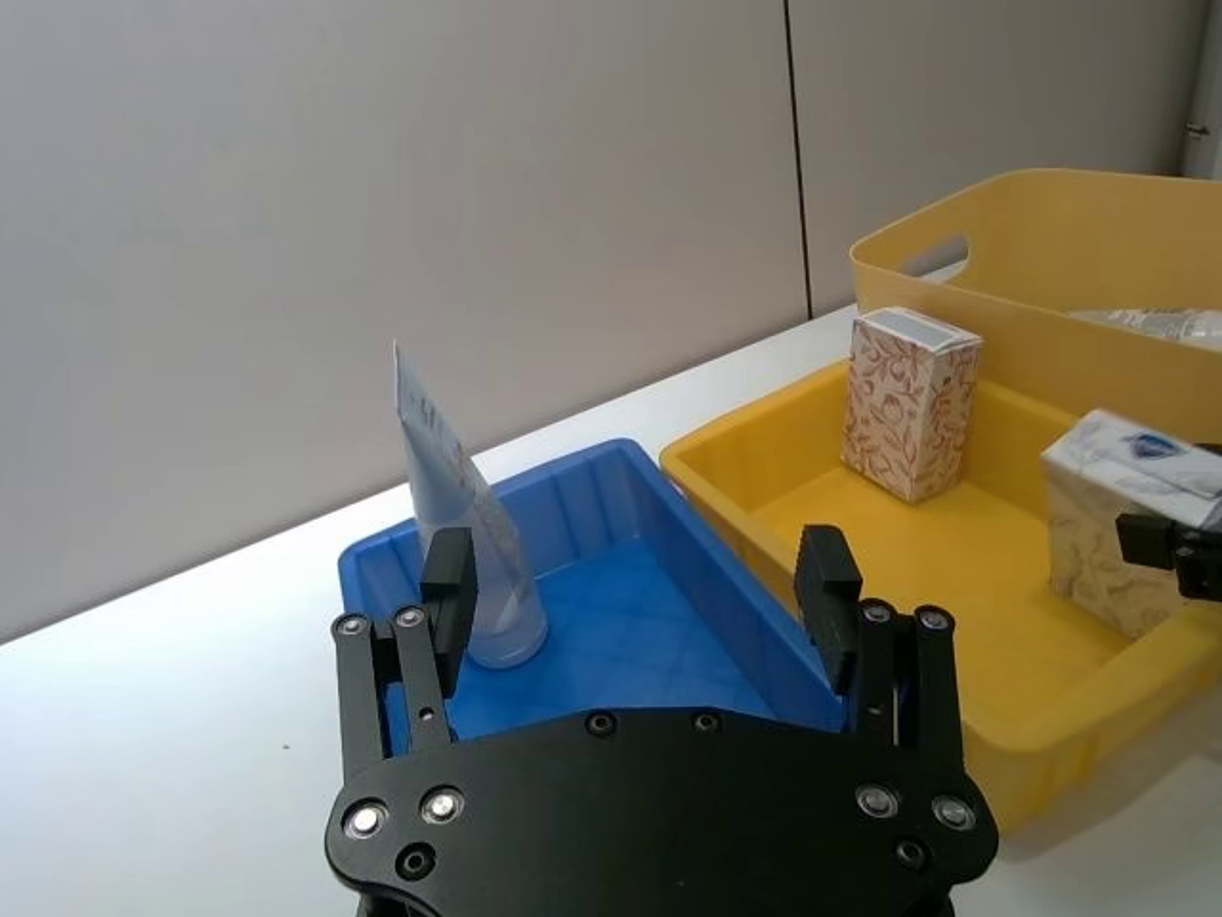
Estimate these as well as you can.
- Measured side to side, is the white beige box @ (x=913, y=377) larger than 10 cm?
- No
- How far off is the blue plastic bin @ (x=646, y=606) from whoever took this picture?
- Around 39.6 cm
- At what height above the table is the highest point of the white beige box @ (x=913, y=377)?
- Around 10.8 cm
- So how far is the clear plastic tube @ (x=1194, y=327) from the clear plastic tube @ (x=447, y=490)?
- Around 42.4 cm
